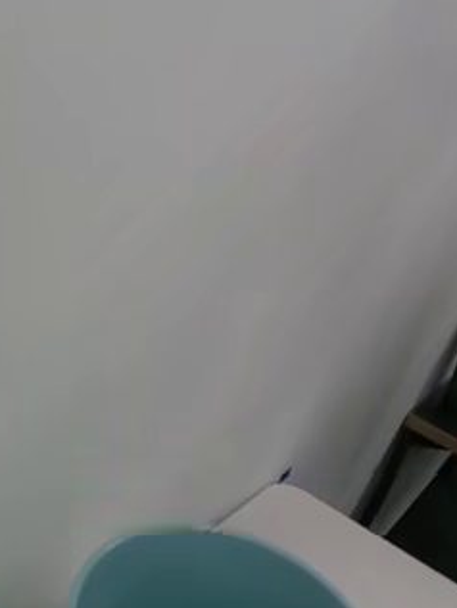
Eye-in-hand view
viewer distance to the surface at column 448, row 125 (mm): 861
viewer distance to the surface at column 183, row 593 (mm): 445
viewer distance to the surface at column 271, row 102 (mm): 525
